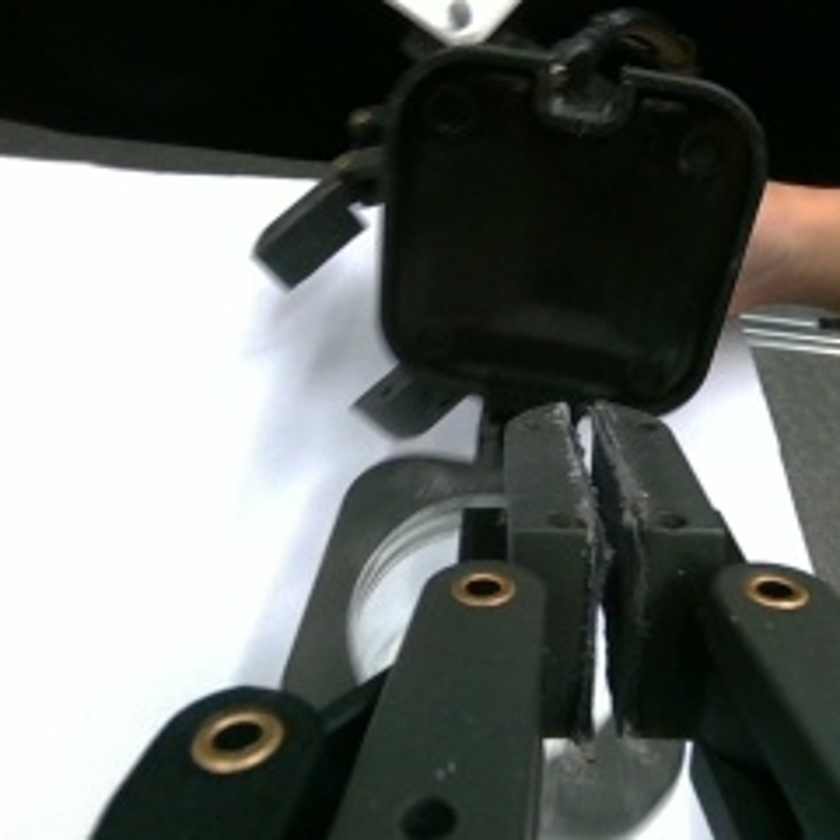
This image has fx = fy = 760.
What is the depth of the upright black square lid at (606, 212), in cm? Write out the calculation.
Physical size: about 7.5 cm
Edges: (382, 192), (752, 225)
Size in the image = sqrt((752 - 382)^2 + (225 - 192)^2) = 371 px
Distance = focal length * physical size / size in the image = 760 * 7.5 / 371 = 15.4 cm
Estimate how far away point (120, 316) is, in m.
0.315
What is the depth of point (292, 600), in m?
0.238
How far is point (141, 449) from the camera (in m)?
0.271
